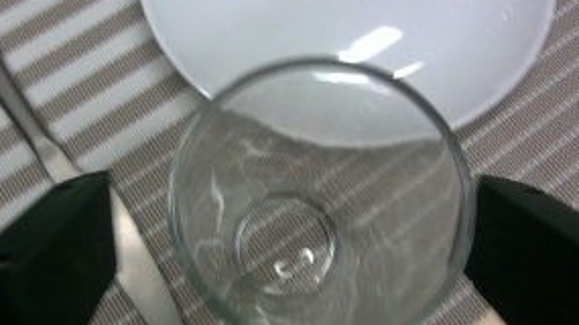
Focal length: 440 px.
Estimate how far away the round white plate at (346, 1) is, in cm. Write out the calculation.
True size ≈ 18.2 cm
Edge pixels: (153, 33), (545, 33)
Size in pixels = 545 − 153 = 392 px
Depth = focal length × true size ÷ size in pixels = 440 × 18.2 ÷ 392 = 20.4 cm
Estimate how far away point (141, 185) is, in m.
0.204
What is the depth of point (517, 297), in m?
0.082
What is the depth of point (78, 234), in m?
0.081
